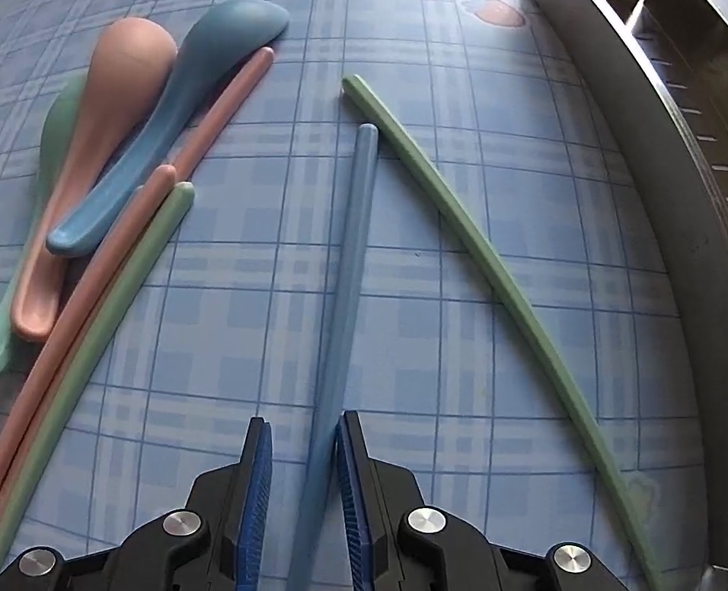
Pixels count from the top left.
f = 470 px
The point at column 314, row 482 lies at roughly 12 cm from the camera.
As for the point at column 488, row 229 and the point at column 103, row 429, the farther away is the point at column 488, row 229.
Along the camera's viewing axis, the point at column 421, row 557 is 7 cm out.
